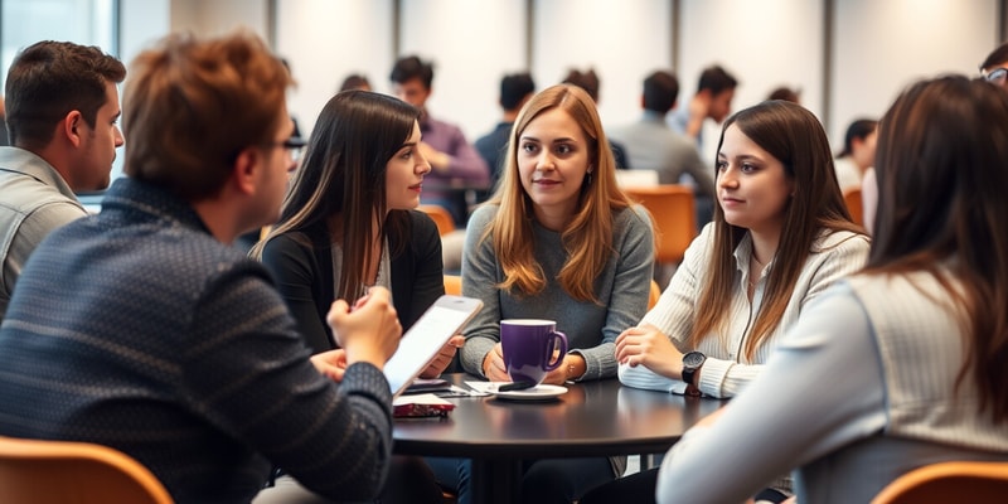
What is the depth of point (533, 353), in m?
1.970
